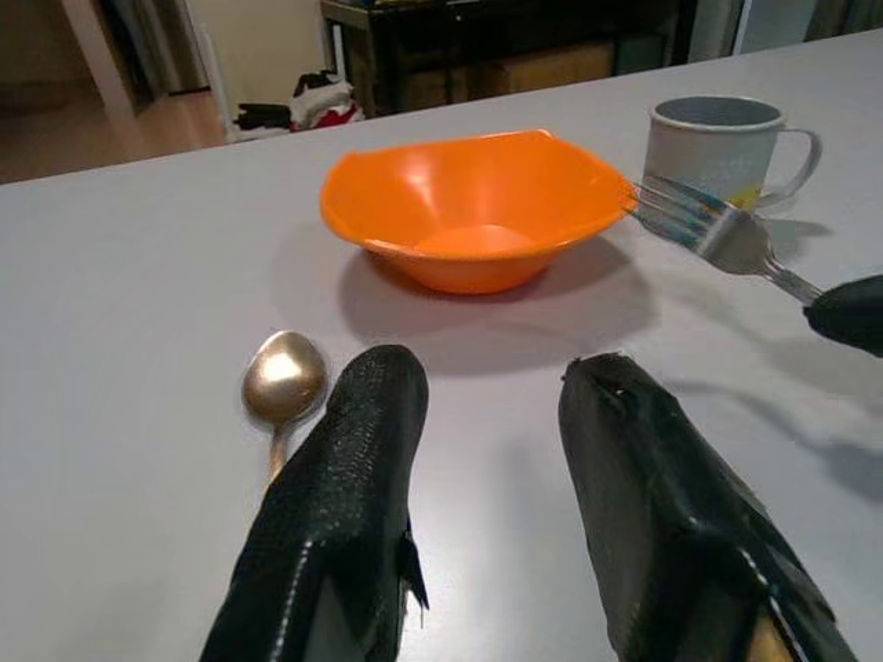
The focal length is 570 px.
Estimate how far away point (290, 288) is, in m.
0.354
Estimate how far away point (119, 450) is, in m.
0.253
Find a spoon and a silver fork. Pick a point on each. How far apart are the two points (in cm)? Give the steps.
Spoon: pixel (286, 375), depth ~ 27.0 cm
Silver fork: pixel (727, 235), depth ~ 24.0 cm
Difference in the image plane ~ 20.7 cm
Depth difference = 27.0 - 24.0 = 3.0 cm
Distance = sqrt(difference in the image plane**2 + depth difference**2) = sqrt(20.7**2 + 3.0**2) = 20.9 cm
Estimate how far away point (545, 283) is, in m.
0.345
